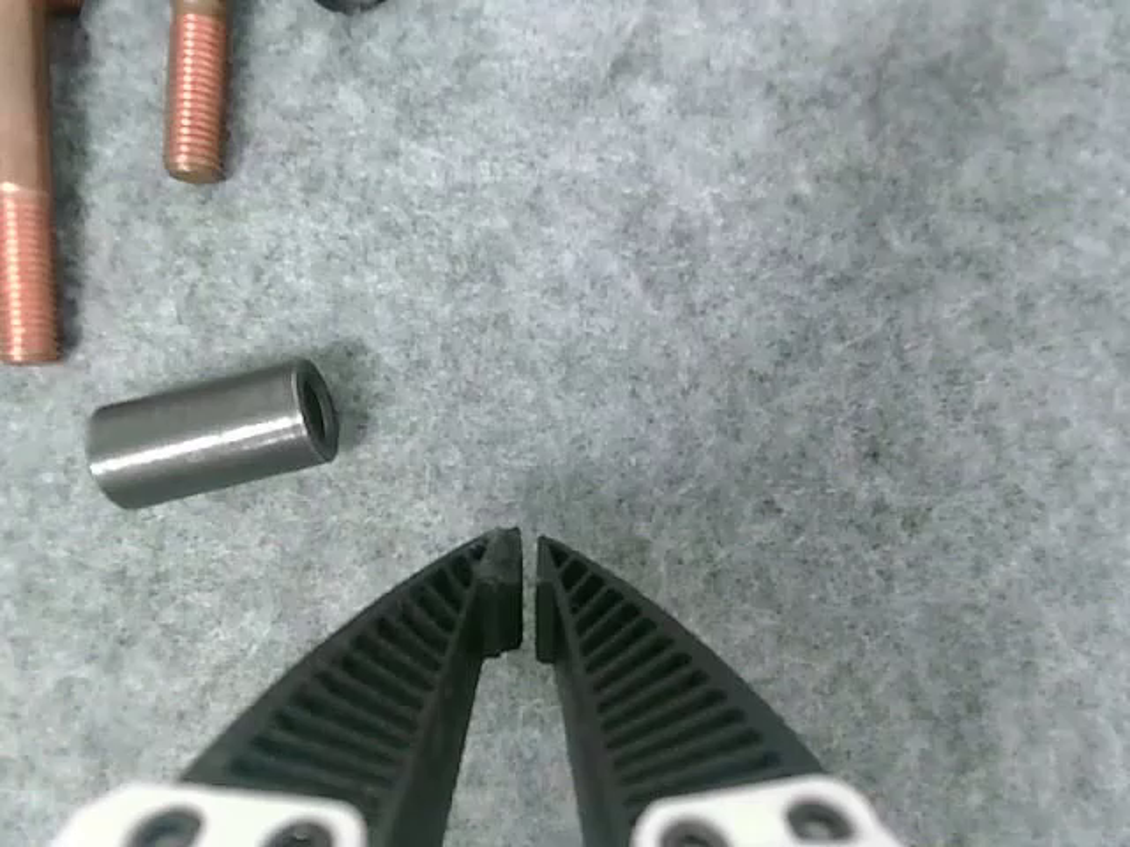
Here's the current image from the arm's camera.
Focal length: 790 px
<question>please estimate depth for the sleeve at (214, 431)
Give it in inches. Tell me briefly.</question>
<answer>In this image, the depth of the sleeve at (214, 431) is roughly 4.9 in.</answer>
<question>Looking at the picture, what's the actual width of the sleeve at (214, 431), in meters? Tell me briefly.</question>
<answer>Edge to edge, the sleeve at (214, 431) spans 0.017 m.</answer>
